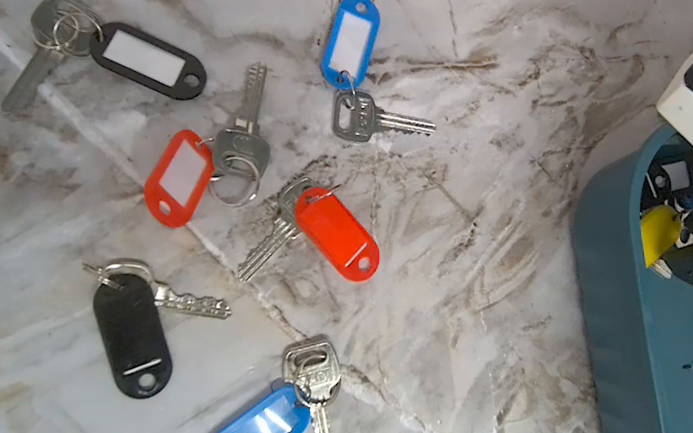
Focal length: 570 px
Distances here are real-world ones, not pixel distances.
Prompt: Please compute the straight-line distance between the point at 674,243 and the point at 500,75.
Response: approx. 13.1cm

Prompt: The point at 124,39 is how far from the point at 192,179?
Response: approx. 6.7cm

Prompt: How far back from the lens is the point at 83,218?
Response: approx. 25.4cm

Prompt: How much distance separates the camera from the point at 281,298?
Response: approx. 26.6cm

Prompt: What's the depth of the point at 500,75 in this frame?
Response: approx. 29.9cm

